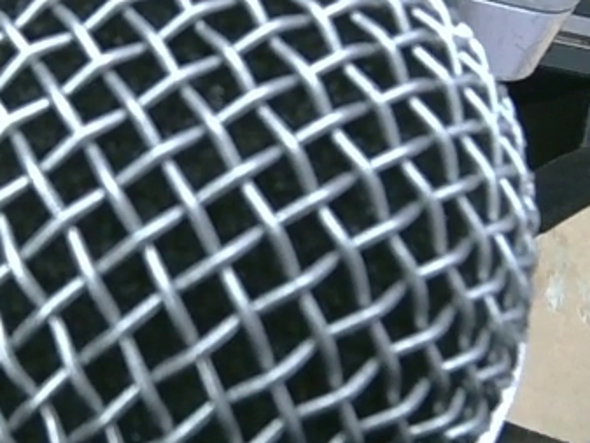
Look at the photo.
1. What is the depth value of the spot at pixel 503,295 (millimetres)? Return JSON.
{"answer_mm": 67}
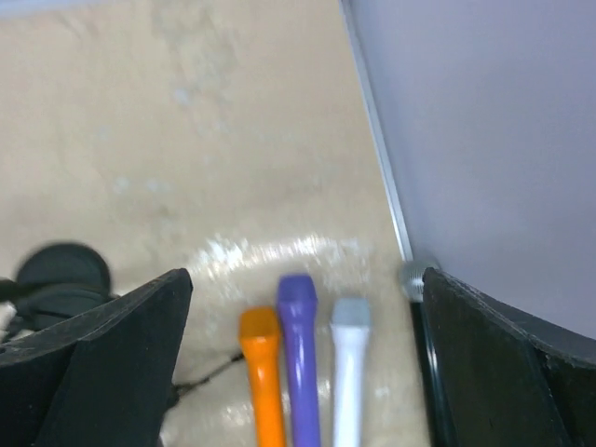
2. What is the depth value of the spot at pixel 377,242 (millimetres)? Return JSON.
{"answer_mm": 513}
